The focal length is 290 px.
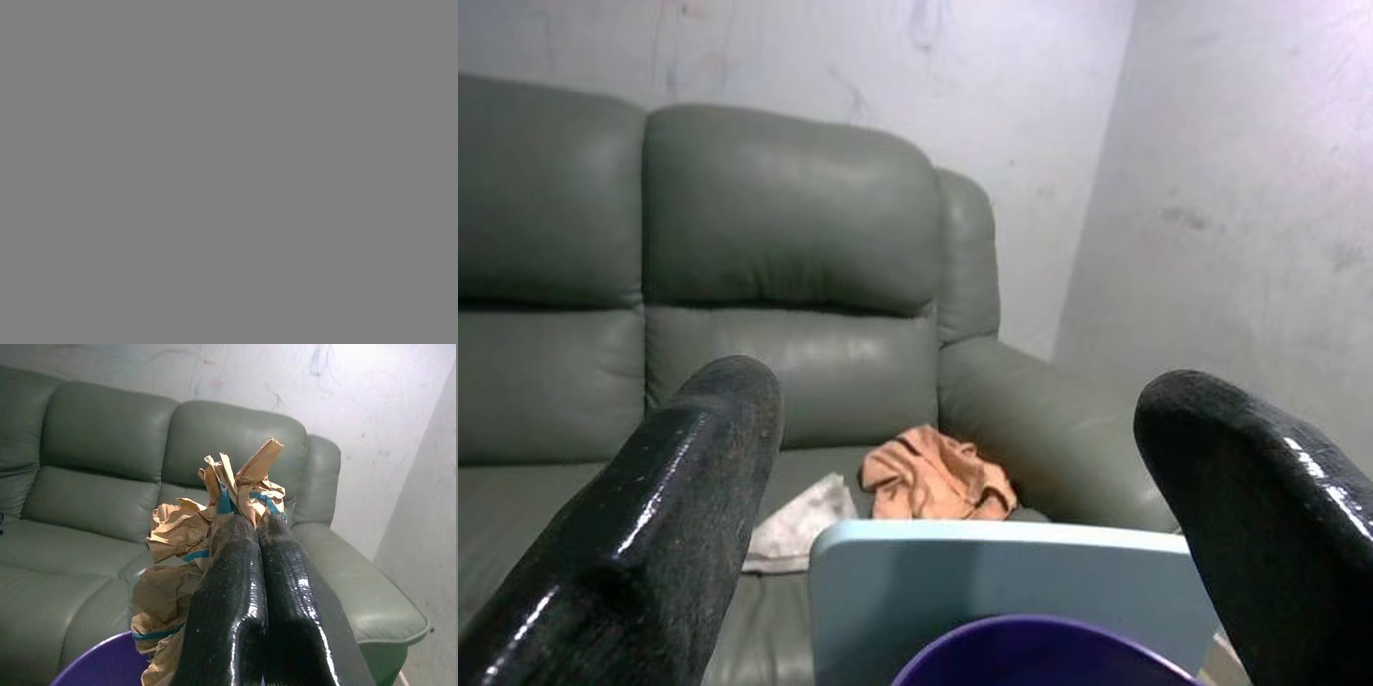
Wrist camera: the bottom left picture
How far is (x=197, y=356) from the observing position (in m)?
1.229

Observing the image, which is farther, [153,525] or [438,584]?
[438,584]

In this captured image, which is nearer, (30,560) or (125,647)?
(125,647)

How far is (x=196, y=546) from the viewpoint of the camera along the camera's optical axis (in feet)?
0.406

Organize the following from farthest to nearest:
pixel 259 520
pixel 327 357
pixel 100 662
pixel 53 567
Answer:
pixel 327 357 > pixel 53 567 > pixel 100 662 > pixel 259 520

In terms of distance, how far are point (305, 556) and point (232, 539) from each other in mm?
19

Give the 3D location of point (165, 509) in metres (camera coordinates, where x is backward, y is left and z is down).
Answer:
(-0.131, 0.028, -0.001)

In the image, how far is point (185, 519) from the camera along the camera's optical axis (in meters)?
0.124

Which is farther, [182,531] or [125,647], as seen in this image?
[125,647]

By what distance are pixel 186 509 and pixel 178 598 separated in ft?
0.124

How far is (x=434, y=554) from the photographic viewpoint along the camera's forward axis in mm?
1024

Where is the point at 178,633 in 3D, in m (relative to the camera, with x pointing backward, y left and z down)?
(-0.112, 0.019, 0.048)

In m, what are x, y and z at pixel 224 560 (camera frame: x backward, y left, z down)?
(-0.067, 0.001, 0.011)

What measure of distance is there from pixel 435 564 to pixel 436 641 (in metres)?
0.253

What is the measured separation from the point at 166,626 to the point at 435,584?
116.5 centimetres

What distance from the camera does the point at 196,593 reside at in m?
0.063

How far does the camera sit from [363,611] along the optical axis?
2.193 ft

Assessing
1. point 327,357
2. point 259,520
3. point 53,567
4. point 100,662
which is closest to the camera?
point 259,520

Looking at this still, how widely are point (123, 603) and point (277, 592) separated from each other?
78.3cm

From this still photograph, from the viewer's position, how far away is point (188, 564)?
0.125 metres

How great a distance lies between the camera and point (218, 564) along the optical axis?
67 millimetres

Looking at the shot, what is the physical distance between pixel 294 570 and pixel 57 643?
30.62 inches

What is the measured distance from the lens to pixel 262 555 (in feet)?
0.242
